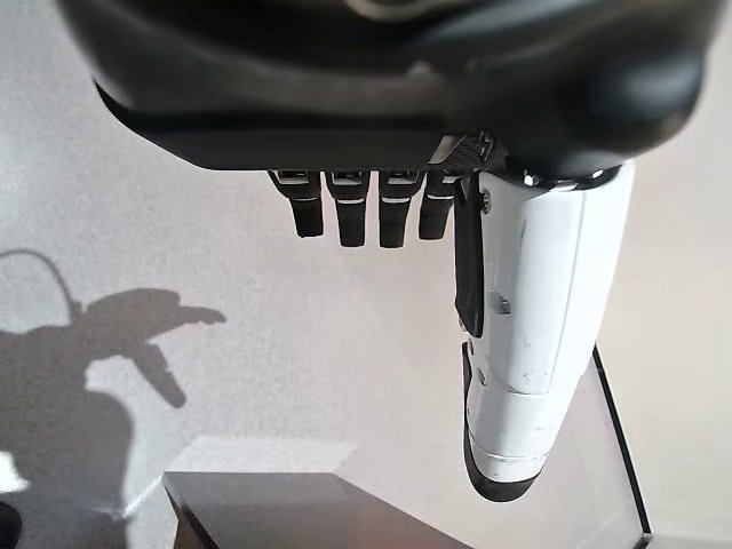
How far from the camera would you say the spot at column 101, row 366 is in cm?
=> 47 centimetres
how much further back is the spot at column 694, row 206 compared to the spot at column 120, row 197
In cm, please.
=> 100 centimetres
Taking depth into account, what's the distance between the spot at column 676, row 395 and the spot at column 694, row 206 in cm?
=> 84 centimetres
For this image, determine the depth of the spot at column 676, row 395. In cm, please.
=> 165 centimetres
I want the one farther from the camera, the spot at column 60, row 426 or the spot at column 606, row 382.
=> the spot at column 606, row 382
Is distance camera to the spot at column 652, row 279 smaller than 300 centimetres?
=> yes
